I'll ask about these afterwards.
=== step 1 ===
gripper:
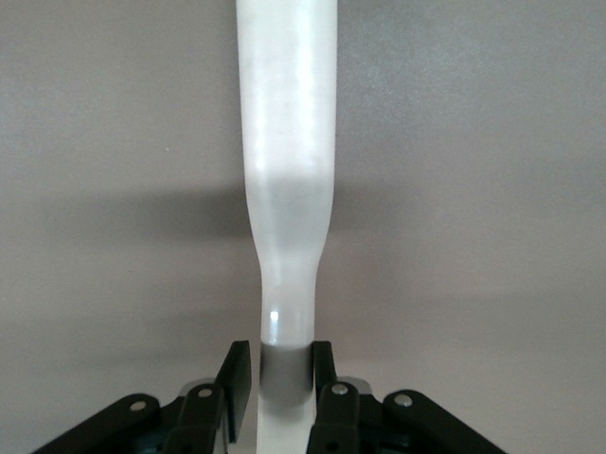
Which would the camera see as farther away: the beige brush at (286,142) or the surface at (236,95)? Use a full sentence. Checking the beige brush at (286,142) against the surface at (236,95), the farther from the camera turns out to be the surface at (236,95).
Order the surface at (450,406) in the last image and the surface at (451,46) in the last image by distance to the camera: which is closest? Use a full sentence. Comparing the surface at (450,406) in the last image with the surface at (451,46) in the last image, the nearer to the camera is the surface at (451,46) in the last image.
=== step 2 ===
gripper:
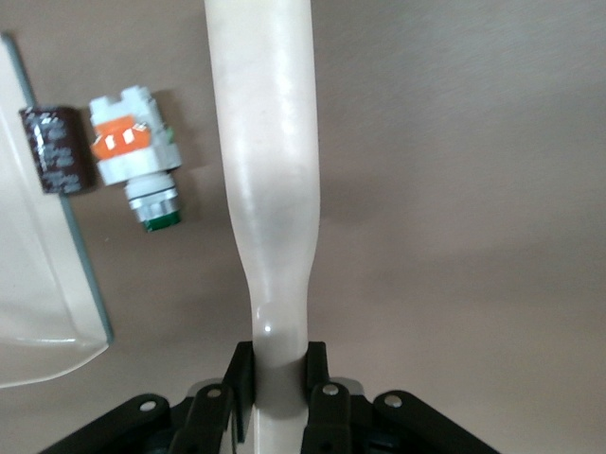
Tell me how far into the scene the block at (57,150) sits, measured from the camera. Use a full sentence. By my estimate, the block at (57,150) is 23.5 centimeters from the camera.
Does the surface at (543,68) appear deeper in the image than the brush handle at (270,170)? yes
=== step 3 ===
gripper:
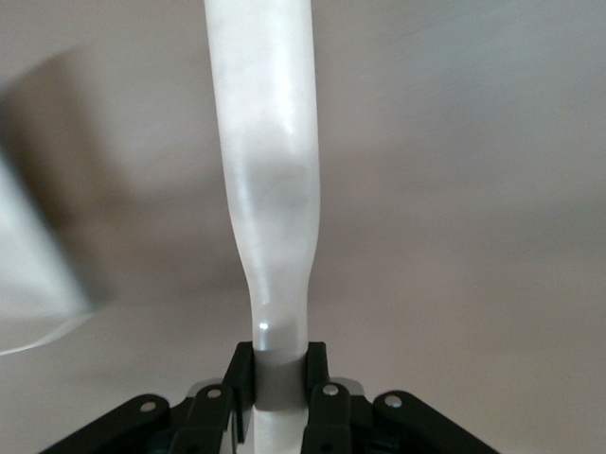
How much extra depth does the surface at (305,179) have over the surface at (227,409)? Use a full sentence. From the camera, the surface at (305,179) is more distant than the surface at (227,409) by 4.3 centimeters.
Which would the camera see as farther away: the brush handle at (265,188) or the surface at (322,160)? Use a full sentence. Checking the brush handle at (265,188) against the surface at (322,160), the farther from the camera turns out to be the surface at (322,160).
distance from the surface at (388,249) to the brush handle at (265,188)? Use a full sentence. The estimated distance from the brush handle at (265,188) to the surface at (388,249) is 16.2 centimeters.
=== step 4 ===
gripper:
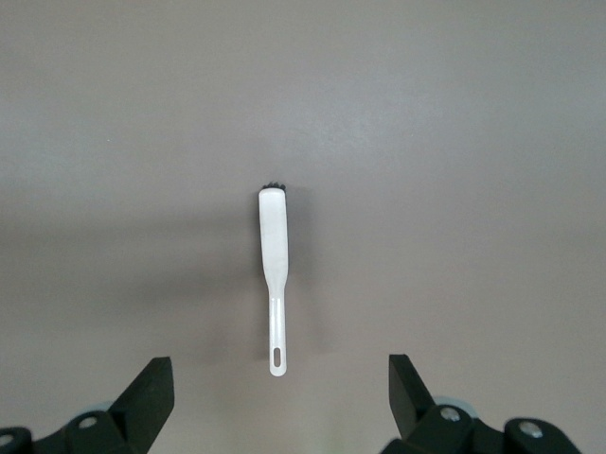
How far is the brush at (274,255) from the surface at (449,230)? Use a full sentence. The brush at (274,255) and the surface at (449,230) are 29.3 centimeters apart.
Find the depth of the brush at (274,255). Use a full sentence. Measured from the camera, the brush at (274,255) is 55.9 centimeters away.
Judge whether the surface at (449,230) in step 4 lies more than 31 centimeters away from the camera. yes
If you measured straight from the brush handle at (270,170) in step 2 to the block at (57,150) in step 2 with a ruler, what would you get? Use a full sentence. A string stretched from the brush handle at (270,170) in step 2 to the block at (57,150) in step 2 would measure 18.6 centimeters.
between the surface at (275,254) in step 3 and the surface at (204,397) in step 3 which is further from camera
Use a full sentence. Checking the surface at (275,254) in step 3 against the surface at (204,397) in step 3, the farther from the camera turns out to be the surface at (275,254) in step 3.
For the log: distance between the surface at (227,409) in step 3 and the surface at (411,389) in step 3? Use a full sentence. The distance separating the surface at (227,409) in step 3 and the surface at (411,389) in step 3 is roughly 25.8 centimeters.
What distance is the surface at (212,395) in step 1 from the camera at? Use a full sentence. The camera is separated from the surface at (212,395) in step 1 by 11.5 centimeters.
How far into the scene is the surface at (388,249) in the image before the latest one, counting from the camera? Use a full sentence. Seen from the camera, the surface at (388,249) in the image before the latest one lies at a depth of 28.4 centimeters.
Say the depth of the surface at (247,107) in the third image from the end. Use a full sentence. The surface at (247,107) in the third image from the end is at a depth of 12.4 centimeters.
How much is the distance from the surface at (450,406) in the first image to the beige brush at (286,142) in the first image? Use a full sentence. The Euclidean distance from the surface at (450,406) in the first image to the beige brush at (286,142) in the first image measures 19.7 centimeters.
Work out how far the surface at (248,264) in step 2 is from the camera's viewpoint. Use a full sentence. The camera sees the surface at (248,264) in step 2 at a depth of 14.0 centimeters.
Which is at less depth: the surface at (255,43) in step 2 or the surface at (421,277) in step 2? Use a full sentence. Looking at the surface at (255,43) in step 2 and the surface at (421,277) in step 2, what sits nearer the lens is the surface at (255,43) in step 2.
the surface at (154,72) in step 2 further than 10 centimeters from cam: yes
